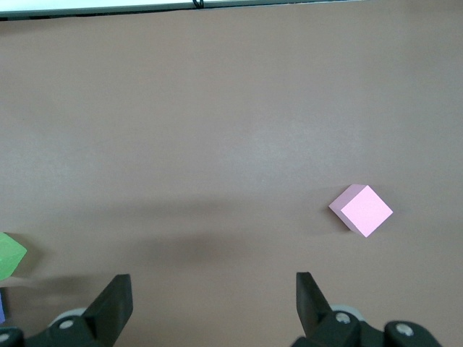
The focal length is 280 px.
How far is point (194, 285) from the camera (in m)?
0.512
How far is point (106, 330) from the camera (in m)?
0.118
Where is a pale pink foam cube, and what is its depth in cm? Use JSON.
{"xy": [359, 206], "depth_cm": 43.8}
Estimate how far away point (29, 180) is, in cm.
52.7
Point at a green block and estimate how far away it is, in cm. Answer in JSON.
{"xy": [11, 251], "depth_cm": 49.8}
